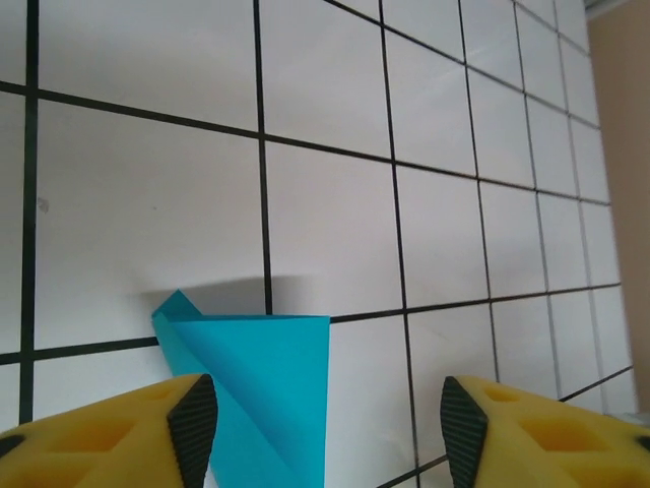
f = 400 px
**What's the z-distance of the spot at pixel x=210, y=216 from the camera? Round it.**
The camera is 8 in from the spot at pixel x=210, y=216.

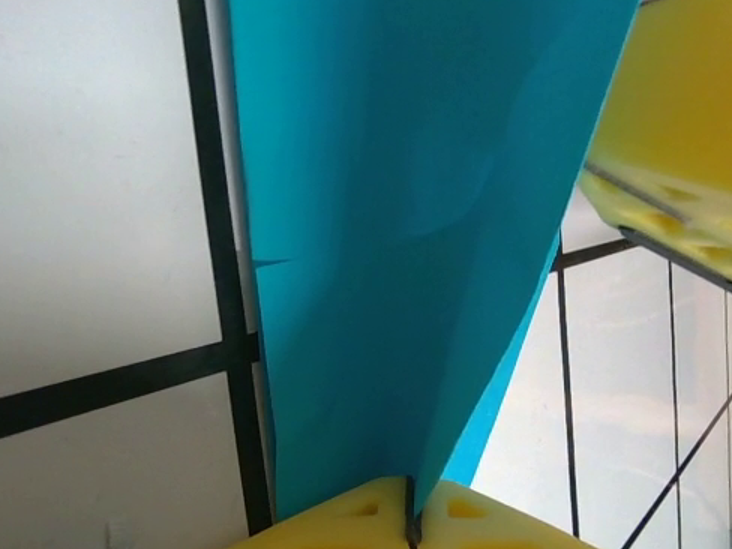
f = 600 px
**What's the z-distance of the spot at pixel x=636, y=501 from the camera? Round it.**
The camera is 8 in from the spot at pixel x=636, y=501.

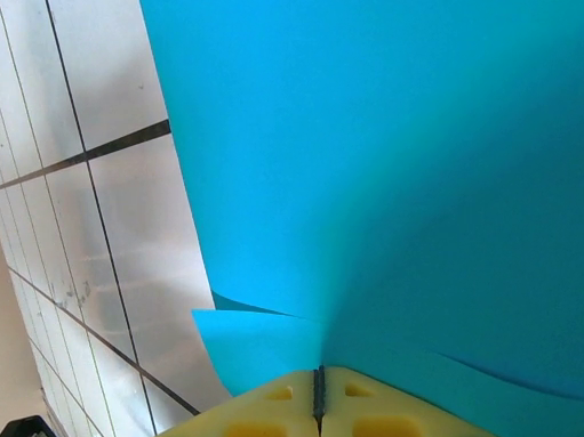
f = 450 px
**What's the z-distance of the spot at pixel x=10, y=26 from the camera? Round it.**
The camera is 10 in from the spot at pixel x=10, y=26.

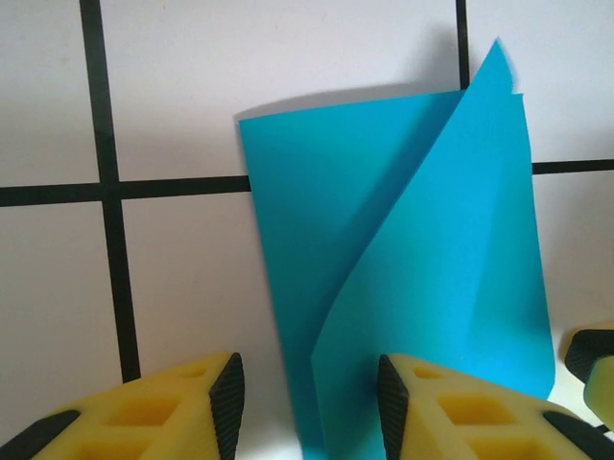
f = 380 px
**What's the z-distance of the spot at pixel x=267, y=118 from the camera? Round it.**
The camera is 4 in from the spot at pixel x=267, y=118.

